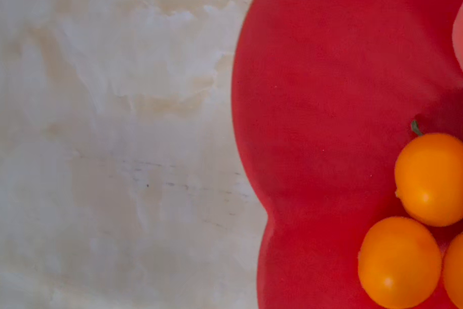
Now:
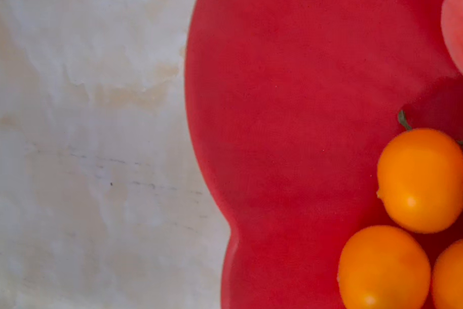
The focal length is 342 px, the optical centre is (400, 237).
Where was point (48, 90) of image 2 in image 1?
[94, 101]
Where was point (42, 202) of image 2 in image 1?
[83, 203]
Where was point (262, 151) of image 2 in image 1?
[295, 149]
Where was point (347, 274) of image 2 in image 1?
[367, 258]
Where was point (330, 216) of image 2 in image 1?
[352, 209]
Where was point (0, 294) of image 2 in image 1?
[38, 290]
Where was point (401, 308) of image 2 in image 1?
[416, 291]
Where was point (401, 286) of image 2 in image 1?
[416, 269]
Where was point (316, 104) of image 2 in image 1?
[341, 109]
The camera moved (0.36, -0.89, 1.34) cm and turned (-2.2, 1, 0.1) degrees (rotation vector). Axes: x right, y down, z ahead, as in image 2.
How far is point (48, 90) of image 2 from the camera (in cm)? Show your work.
Same point in image 1: (94, 101)
Lens distortion: small, but non-square pixels can throw off triangulation
Depth by eye ≈ 19.0 cm
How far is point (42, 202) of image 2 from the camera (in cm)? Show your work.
Same point in image 1: (83, 203)
Lens distortion: small
Without the rotation = (83, 203) rotated by (2.2, -1, -0.1) degrees = (70, 190)
Shift in x = 70 − 42 = 28 px
Pixels from centre = 70 − 400 = -330 px
Depth = (focal length × move right − pixels from centre × move ahead) ÷ shift = (342 × 0.36 − (-330) × 1.34) ÷ 28 = (123.12 − (-442.2)) ÷ 28 = 565.32 ÷ 28 = 20.2 cm
